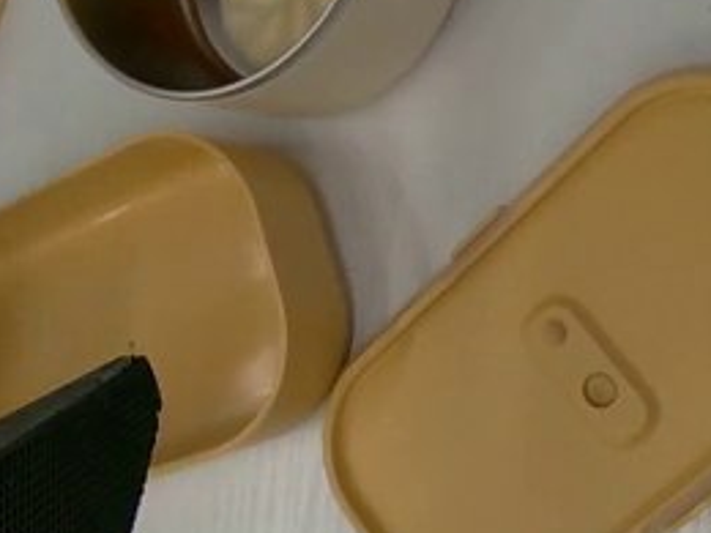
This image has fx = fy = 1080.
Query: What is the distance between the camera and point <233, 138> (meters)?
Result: Close to 0.376 meters.
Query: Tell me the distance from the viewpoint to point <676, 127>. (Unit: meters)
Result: Around 0.290 meters.
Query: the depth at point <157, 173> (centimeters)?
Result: It's 37.3 centimeters away.
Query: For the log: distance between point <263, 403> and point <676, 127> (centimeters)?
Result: Looks like 14.7 centimeters.
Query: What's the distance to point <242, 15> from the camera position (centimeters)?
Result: Close to 32.7 centimeters.
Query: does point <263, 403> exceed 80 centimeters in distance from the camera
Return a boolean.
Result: False
